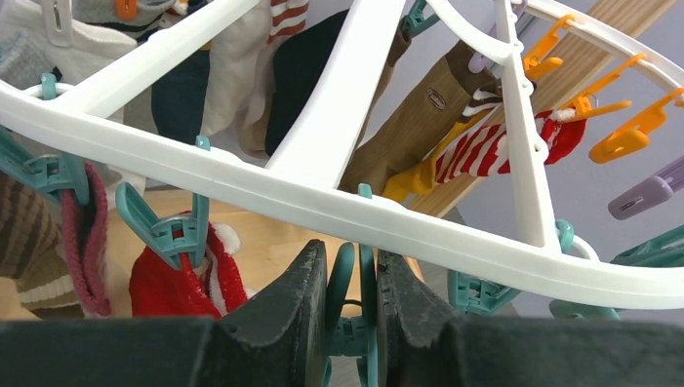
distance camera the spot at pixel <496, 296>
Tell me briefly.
About 13.2 centimetres from the camera.

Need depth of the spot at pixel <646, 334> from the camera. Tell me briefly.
Looks like 3.2 centimetres.

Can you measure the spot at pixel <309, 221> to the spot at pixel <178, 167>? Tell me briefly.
Around 4.1 centimetres.

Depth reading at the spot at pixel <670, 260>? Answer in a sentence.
That's 15.4 centimetres.

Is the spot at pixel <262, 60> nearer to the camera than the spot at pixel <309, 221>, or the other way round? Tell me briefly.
The spot at pixel <309, 221>.

